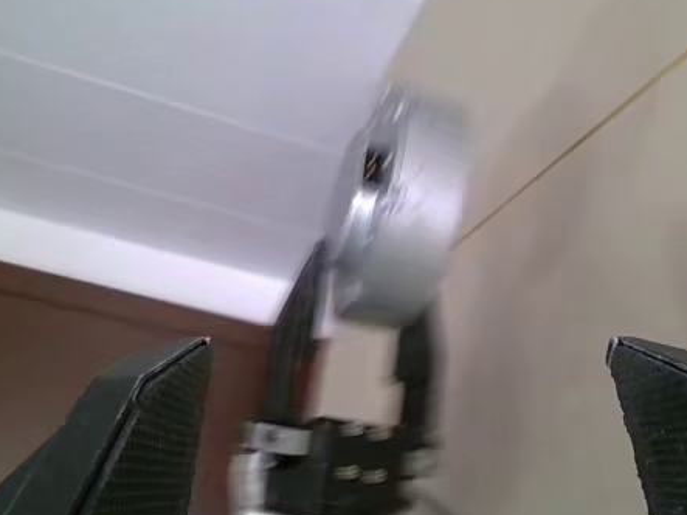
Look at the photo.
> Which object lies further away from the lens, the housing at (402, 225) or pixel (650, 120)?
Pixel (650, 120).
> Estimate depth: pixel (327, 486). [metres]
0.196m.
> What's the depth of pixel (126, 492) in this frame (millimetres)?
65mm.
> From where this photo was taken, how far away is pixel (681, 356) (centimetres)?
8.4cm.
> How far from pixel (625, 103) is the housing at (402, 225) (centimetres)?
14.2cm.
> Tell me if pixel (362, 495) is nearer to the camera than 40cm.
Yes.
